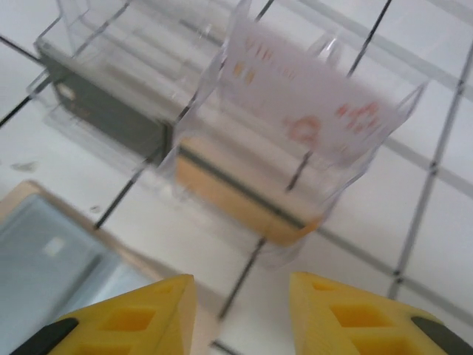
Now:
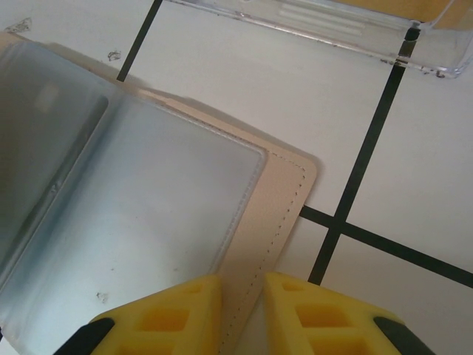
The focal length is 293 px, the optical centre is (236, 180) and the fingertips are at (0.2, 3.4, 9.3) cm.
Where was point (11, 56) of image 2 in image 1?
[26, 205]
